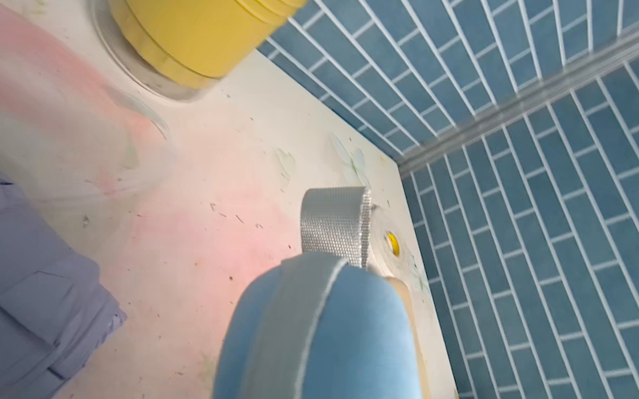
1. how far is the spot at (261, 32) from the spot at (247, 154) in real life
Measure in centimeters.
13.0 centimeters
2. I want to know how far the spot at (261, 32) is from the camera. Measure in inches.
11.4 inches
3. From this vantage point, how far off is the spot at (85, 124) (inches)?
10.3 inches
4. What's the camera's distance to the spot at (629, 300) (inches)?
22.2 inches
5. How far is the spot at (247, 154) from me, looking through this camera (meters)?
0.391 meters
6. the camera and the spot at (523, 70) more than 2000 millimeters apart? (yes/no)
no
